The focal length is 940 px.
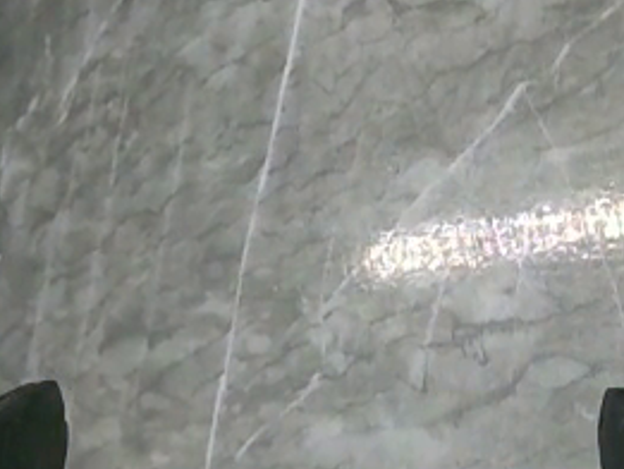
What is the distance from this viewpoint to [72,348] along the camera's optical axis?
366 millimetres

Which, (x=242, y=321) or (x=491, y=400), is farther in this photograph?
(x=242, y=321)

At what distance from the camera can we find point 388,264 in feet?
0.896

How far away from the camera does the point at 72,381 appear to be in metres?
0.365

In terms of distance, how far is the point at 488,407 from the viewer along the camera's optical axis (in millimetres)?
250

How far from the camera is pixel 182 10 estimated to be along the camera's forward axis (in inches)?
13.16

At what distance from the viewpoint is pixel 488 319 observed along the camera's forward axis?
0.825 feet

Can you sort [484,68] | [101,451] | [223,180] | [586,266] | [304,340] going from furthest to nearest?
[101,451] → [223,180] → [304,340] → [484,68] → [586,266]

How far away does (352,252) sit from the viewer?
0.925 feet

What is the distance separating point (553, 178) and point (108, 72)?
0.186 metres

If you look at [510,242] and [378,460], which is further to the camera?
[378,460]

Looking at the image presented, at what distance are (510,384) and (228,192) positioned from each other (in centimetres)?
11.9

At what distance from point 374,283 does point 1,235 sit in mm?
193

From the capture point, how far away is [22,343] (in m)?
0.387

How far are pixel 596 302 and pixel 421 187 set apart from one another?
61mm

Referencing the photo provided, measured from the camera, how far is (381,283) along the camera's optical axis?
0.275 m

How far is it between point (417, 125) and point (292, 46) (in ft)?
0.182

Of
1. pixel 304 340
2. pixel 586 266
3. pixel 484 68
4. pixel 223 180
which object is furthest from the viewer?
pixel 223 180

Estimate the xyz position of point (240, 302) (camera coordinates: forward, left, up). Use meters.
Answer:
(0.310, 0.023, -0.023)

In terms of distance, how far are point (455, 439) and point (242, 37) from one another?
0.149 meters

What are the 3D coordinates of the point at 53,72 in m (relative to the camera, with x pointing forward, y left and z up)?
(0.381, 0.102, 0.063)

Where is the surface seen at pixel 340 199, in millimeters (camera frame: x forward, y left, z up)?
(286, -9, 10)

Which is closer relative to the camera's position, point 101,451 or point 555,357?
point 555,357
